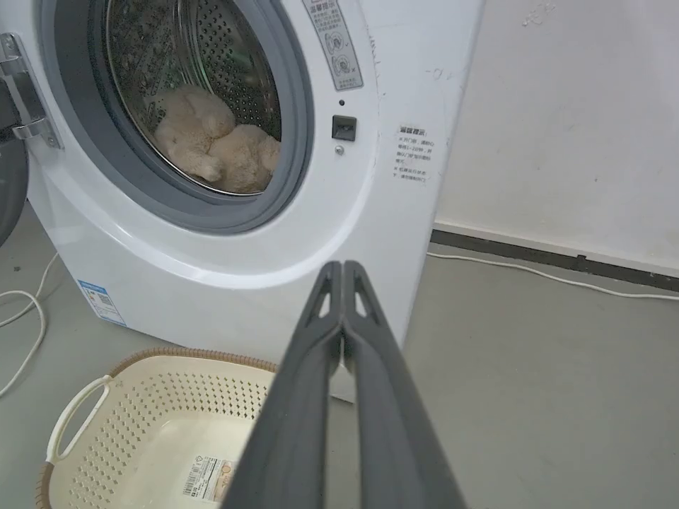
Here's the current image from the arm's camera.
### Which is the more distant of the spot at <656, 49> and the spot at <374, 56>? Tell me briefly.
Farther: the spot at <656, 49>

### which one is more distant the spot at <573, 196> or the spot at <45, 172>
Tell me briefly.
The spot at <573, 196>, I'd say.

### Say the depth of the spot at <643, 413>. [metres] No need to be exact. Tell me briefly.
Roughly 0.61 m from the viewpoint.

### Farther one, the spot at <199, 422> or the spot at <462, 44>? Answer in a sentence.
My answer is the spot at <199, 422>.

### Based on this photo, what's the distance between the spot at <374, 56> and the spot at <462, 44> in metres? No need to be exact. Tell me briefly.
About 0.06 m.

